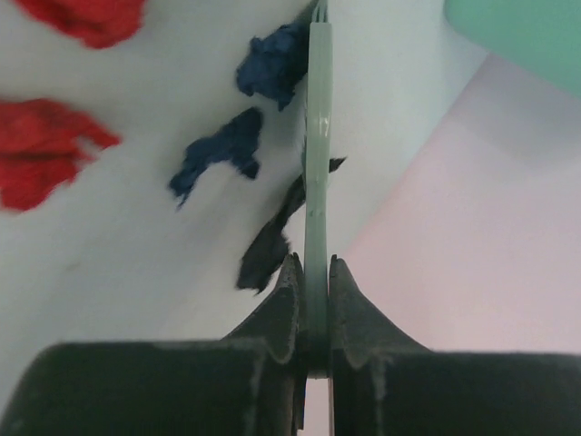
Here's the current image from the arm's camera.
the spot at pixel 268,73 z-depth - 21.9 cm.
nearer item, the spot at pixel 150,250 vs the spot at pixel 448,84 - The spot at pixel 150,250.
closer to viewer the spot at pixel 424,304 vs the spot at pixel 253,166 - The spot at pixel 253,166.
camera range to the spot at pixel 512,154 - 47.7 cm.
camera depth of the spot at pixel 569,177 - 44.7 cm.
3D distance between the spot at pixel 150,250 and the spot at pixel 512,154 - 44.8 cm.
